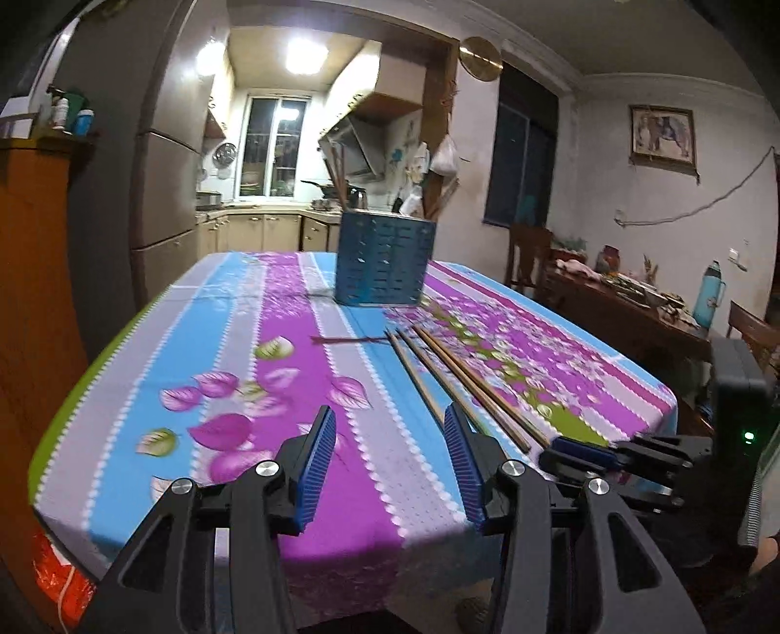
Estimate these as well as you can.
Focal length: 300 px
Query: distance from camera to the blue perforated utensil holder in meters?
Result: 0.432
Query: I'd like to know the width of the blue perforated utensil holder. I need it in meters.
Result: 0.139
Query: What's the distance between the wooden chopstick near (426,397) and the blue perforated utensil holder near (385,251) in meters?
Result: 0.248
